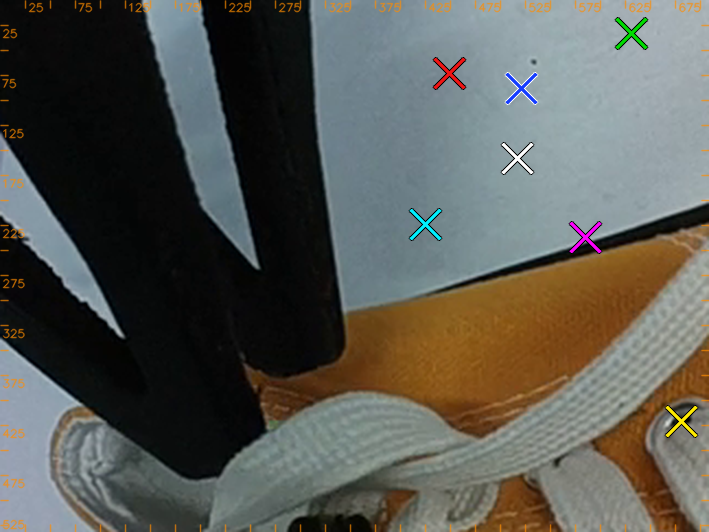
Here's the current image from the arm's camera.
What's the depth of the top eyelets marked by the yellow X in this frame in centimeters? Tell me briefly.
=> Roughly 8.1 cm from the viewpoint.
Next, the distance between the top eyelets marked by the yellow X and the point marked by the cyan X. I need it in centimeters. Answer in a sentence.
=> That's roughly 10.7 cm.
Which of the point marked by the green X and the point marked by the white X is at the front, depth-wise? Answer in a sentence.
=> That's the point marked by the green X.
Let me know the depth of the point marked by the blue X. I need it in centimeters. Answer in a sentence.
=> It's about 16.2 cm away.
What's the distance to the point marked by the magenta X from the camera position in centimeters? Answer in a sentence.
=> I'd say 14.7 cm.
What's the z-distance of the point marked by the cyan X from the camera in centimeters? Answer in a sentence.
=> The point marked by the cyan X sits about 18.2 cm away.
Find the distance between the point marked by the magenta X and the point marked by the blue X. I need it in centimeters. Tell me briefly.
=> ~3.8 cm
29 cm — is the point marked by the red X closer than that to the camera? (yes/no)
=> yes
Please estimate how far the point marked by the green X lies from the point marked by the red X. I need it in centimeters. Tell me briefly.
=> Around 5.1 cm, point to point.
